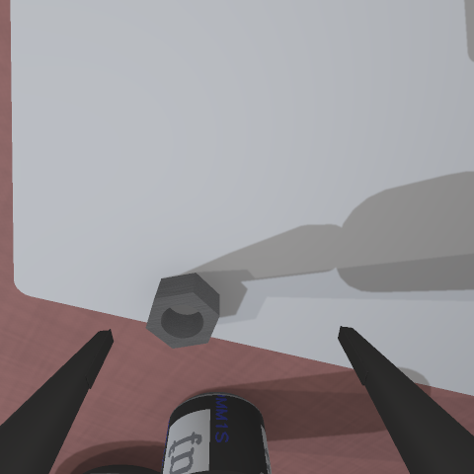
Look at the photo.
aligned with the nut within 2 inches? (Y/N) Y
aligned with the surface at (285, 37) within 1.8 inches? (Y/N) N
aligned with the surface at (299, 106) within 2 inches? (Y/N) N
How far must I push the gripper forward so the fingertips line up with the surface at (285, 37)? Approximately 1.2 inches
